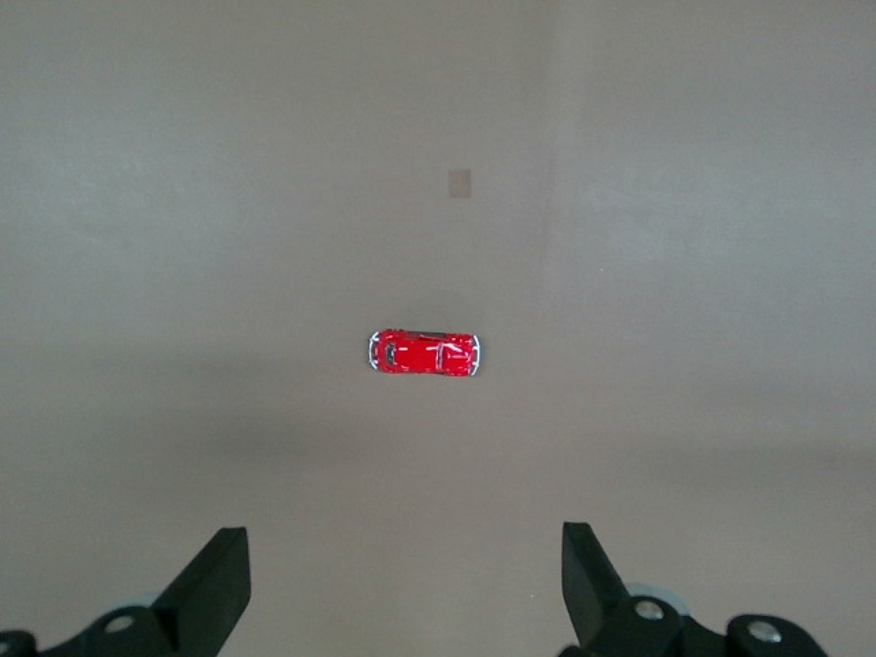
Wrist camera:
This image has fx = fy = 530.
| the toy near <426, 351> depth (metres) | 0.553 |
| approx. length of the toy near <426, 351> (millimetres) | 121 |
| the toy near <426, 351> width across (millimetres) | 43 |
